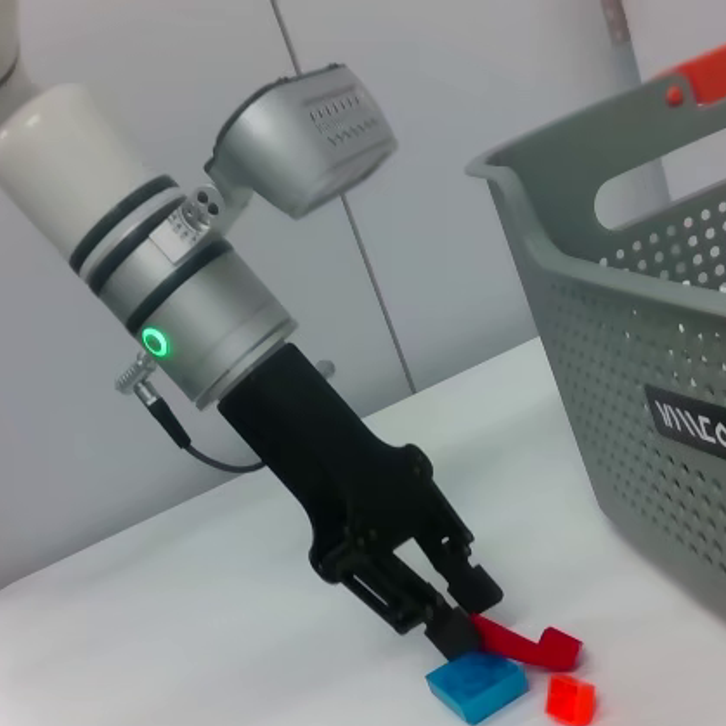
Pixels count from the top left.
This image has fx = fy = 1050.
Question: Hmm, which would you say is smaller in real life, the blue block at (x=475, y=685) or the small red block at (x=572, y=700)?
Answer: The small red block

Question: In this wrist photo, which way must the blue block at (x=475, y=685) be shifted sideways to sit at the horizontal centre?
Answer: Left

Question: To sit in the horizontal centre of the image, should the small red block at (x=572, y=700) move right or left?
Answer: Left

